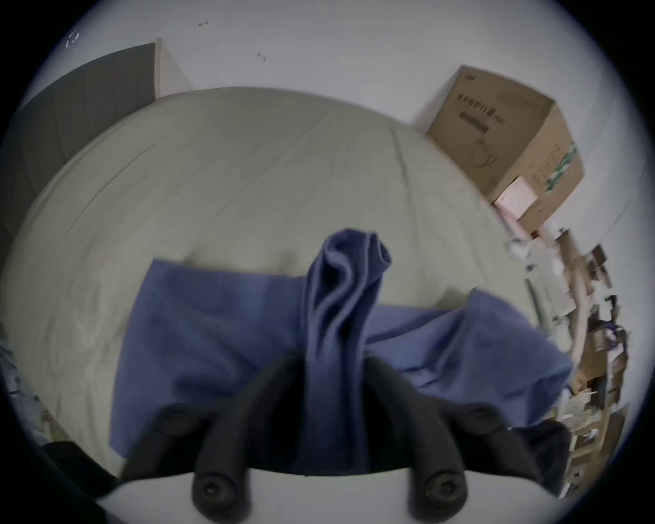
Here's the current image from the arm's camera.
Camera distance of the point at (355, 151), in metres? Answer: about 0.313 m
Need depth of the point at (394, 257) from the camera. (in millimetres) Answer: about 193 mm
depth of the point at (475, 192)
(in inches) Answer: about 19.6 in
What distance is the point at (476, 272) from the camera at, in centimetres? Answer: about 23.7 cm
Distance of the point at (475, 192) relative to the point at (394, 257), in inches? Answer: about 22.3 in
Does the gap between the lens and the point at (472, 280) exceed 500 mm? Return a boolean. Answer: false
